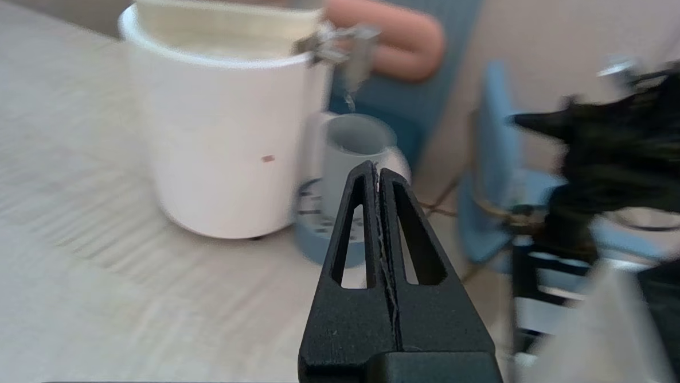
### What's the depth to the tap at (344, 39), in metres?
about 0.372 metres

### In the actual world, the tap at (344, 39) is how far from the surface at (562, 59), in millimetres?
about 1097 millimetres

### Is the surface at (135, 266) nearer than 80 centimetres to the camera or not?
yes

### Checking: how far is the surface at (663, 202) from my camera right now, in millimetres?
about 498 millimetres

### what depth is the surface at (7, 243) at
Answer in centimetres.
about 45.3 centimetres

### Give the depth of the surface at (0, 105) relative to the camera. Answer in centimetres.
about 65.6 centimetres

